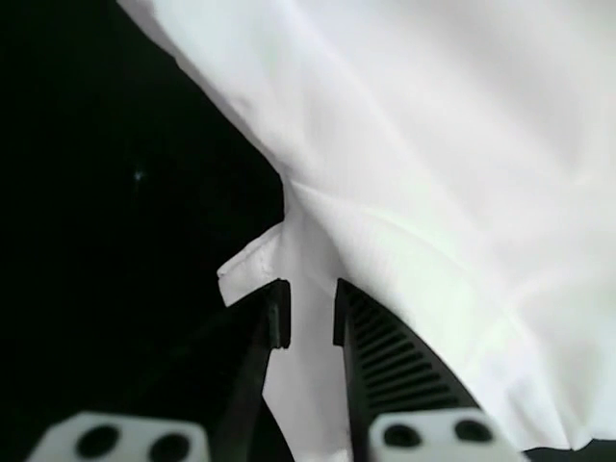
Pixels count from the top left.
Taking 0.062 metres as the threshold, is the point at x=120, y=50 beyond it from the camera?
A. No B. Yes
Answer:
B
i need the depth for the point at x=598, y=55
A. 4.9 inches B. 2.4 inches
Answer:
A
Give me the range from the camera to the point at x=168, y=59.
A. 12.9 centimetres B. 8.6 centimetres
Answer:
A
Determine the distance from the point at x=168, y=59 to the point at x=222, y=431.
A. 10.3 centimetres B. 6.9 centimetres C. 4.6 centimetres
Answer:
A
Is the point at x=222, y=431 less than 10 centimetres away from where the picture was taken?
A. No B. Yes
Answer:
B
